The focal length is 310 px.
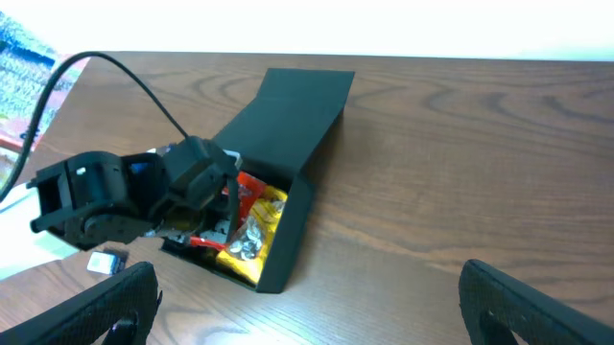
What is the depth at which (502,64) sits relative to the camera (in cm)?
50.2

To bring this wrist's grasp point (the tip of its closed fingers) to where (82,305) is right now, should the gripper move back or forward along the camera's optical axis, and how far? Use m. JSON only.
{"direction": "back", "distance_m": 0.029}

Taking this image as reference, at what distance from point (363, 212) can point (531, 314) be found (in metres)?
0.431

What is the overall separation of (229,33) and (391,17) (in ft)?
1.229

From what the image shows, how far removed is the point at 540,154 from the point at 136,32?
0.967 meters

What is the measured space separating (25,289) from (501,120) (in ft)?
3.374

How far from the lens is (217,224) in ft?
1.368

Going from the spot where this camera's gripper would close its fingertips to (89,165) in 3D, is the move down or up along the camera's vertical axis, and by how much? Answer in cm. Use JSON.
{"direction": "up", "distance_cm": 4.0}

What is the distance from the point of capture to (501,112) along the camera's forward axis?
474 mm

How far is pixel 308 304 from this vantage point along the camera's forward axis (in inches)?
18.56

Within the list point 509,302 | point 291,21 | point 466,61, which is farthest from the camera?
point 291,21

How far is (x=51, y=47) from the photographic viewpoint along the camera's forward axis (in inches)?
44.17

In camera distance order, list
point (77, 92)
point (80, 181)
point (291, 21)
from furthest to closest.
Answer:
point (77, 92)
point (291, 21)
point (80, 181)

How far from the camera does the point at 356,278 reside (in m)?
0.460

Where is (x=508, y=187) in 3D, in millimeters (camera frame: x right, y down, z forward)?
(287, 23, 433)

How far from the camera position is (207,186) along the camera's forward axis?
33.2 cm

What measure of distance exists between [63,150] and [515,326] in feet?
3.531

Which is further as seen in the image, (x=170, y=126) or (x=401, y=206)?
(x=170, y=126)

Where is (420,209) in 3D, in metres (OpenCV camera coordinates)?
(0.174, 0.058, 0.464)

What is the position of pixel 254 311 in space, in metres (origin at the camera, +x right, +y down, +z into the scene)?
(-0.079, 0.226, 0.497)

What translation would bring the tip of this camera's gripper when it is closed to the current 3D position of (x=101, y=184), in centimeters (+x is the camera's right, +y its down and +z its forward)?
(-17.6, -2.3, 17.3)

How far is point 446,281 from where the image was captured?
41.8cm

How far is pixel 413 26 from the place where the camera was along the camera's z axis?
52.4cm

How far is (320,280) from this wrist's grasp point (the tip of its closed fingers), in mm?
406

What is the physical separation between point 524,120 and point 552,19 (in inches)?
5.57

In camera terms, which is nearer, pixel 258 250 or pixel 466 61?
pixel 258 250

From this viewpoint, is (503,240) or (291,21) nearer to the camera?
(503,240)
